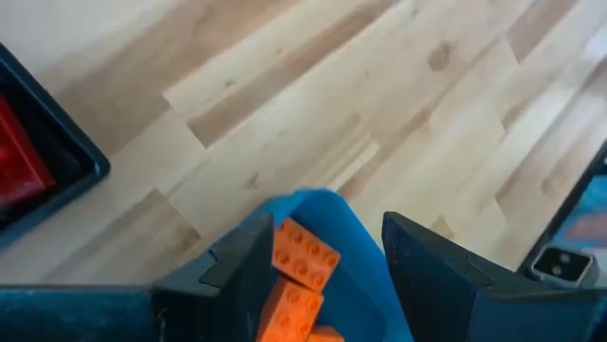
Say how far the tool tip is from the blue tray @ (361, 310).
182 millimetres
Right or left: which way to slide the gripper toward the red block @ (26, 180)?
Left
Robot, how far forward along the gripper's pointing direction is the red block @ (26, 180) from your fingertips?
40 millimetres
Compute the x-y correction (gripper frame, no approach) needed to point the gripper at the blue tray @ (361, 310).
Right by 37 millimetres; down by 141 millimetres
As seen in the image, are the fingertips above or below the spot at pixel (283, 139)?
Below
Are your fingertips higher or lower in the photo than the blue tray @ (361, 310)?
Higher
